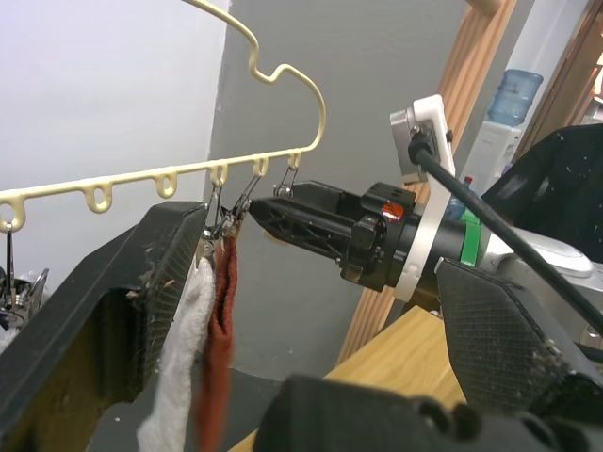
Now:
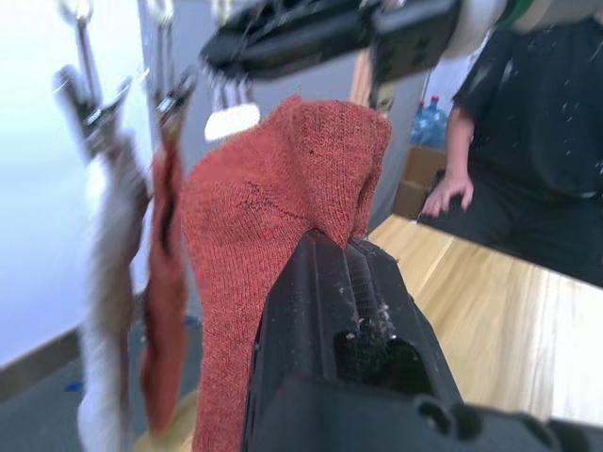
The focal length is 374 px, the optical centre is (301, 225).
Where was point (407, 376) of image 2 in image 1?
on the gripper
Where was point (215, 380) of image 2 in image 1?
moved
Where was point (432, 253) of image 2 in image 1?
hidden
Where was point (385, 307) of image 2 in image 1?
on the gripper
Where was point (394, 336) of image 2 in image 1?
on the gripper
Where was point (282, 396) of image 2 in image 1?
on the gripper
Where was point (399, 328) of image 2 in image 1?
on the gripper
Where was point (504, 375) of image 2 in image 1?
out of view
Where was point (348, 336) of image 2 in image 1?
on the gripper
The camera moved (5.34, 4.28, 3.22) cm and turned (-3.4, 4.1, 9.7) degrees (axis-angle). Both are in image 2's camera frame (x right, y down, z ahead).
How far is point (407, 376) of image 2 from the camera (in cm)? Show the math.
In image 1: it moves with the camera, so can't triangulate
Depth ≈ 6.0 cm
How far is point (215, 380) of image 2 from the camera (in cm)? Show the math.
In image 1: it moved, so can't triangulate
Depth ≈ 8.9 cm
